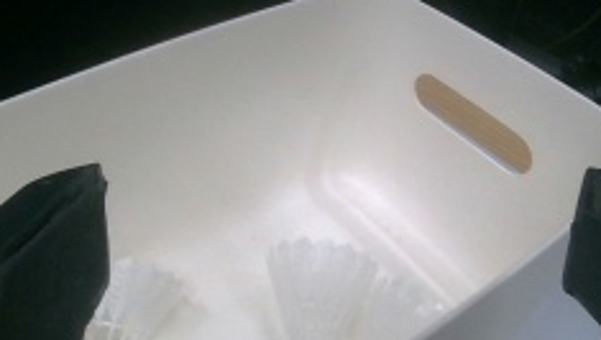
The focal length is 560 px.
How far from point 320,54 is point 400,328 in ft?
0.55

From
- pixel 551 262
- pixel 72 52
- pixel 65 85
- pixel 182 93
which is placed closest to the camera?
pixel 551 262

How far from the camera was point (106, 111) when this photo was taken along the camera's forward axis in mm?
270

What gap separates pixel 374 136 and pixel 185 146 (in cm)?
12.7

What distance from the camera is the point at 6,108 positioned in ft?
0.77

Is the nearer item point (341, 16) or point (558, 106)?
point (558, 106)

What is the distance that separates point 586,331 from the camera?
0.33 meters

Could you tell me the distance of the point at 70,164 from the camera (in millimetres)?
274

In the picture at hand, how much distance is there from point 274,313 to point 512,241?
0.468 feet

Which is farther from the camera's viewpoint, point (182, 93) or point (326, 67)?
point (326, 67)

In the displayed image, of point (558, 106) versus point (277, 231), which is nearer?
point (558, 106)

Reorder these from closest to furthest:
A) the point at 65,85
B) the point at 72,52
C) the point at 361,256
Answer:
1. the point at 65,85
2. the point at 361,256
3. the point at 72,52

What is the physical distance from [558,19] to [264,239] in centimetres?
125.1

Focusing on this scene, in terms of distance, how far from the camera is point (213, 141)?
326 millimetres

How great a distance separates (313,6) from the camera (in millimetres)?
310

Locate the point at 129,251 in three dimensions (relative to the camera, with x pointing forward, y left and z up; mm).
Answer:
(334, 104, -50)

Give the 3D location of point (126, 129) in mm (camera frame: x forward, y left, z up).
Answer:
(284, 90, 21)

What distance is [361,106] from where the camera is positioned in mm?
363

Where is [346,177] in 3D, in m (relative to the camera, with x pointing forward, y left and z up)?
(0.397, -0.032, -0.005)

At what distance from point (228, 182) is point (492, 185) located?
158 mm

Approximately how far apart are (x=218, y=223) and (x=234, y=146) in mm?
58

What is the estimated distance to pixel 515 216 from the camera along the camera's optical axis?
0.31 meters

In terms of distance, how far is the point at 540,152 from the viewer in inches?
10.88
